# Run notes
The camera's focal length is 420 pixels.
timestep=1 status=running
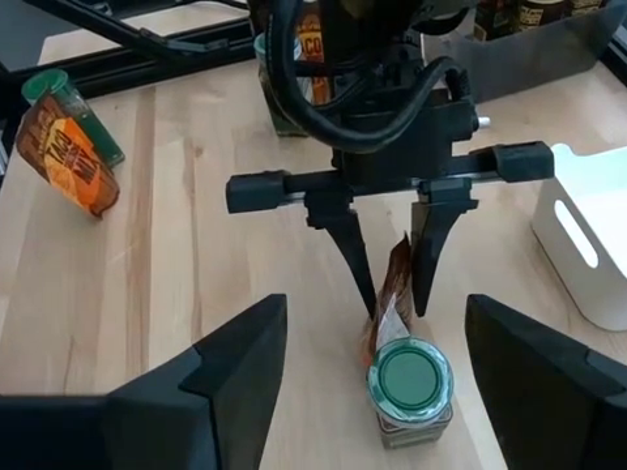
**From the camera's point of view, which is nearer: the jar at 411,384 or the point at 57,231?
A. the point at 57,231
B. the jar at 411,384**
B. the jar at 411,384

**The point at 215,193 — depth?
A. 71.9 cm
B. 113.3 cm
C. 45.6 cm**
C. 45.6 cm

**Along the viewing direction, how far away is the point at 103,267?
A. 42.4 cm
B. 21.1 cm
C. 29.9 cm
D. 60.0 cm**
A. 42.4 cm

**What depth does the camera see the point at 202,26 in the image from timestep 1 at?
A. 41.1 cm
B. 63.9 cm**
B. 63.9 cm

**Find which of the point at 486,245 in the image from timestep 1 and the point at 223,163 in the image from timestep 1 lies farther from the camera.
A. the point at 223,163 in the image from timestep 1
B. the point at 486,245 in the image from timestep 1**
A. the point at 223,163 in the image from timestep 1

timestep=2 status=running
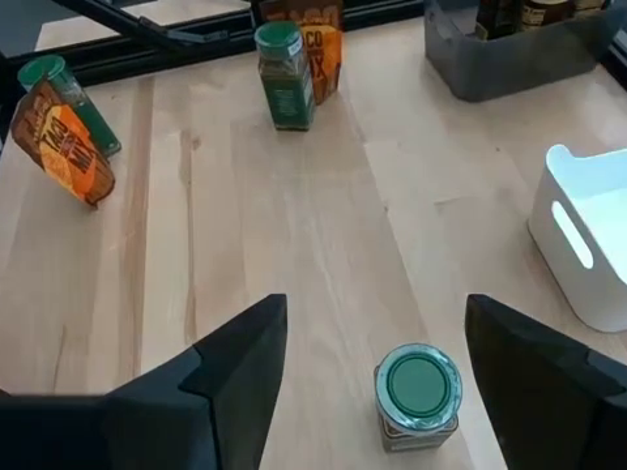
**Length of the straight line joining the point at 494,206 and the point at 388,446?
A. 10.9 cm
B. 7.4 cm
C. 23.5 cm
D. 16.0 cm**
C. 23.5 cm

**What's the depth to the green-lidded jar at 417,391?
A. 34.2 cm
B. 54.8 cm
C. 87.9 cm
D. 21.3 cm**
D. 21.3 cm

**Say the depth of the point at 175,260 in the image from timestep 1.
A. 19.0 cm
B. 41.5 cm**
B. 41.5 cm

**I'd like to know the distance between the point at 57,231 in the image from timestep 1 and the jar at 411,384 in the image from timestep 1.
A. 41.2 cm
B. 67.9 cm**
A. 41.2 cm

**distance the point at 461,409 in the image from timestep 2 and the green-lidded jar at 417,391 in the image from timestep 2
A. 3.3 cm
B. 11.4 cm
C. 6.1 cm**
B. 11.4 cm

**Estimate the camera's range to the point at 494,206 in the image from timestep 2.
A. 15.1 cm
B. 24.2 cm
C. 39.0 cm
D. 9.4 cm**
C. 39.0 cm

